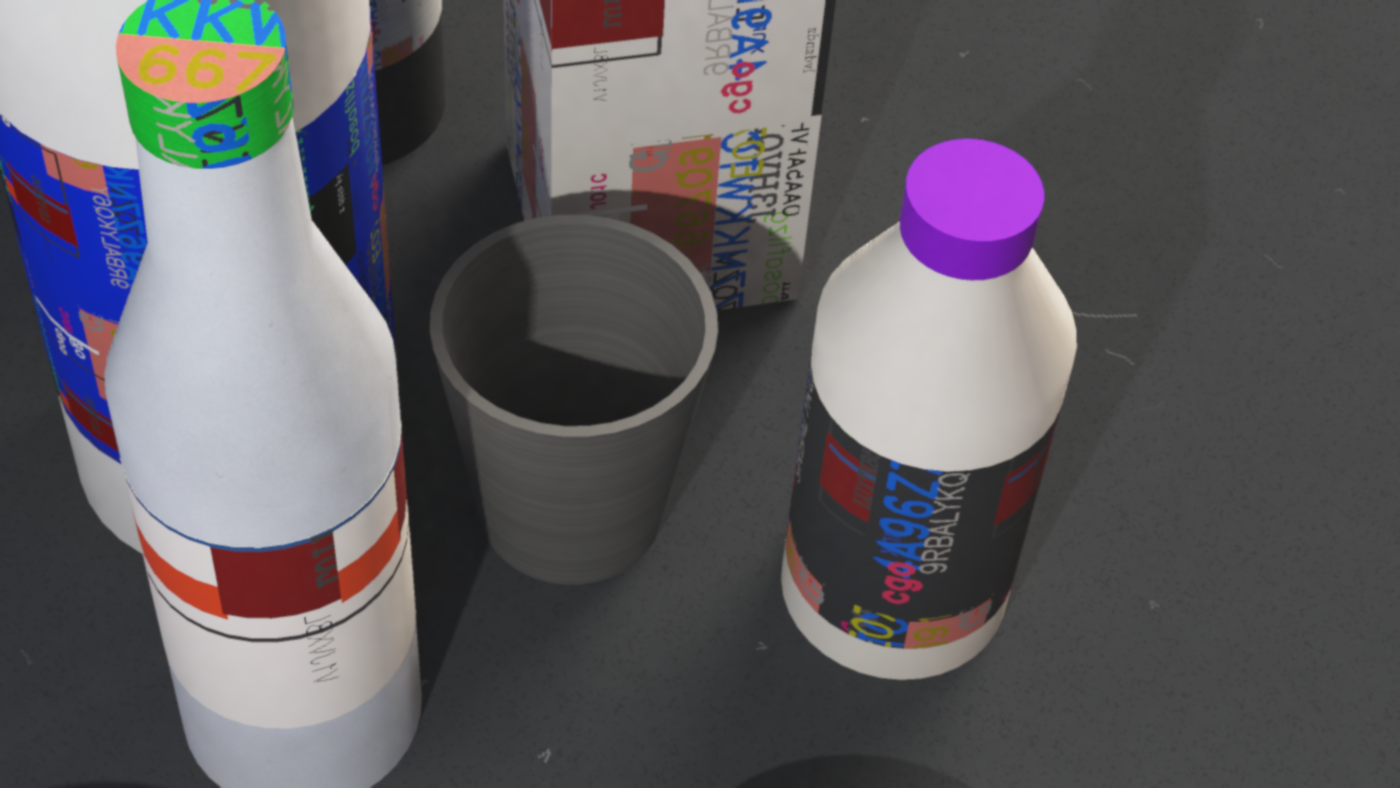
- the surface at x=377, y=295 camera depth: 59.9 cm.
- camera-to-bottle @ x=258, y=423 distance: 48.1 cm.
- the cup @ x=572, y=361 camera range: 64.7 cm.
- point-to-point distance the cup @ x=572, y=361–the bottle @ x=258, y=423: 17.5 cm.
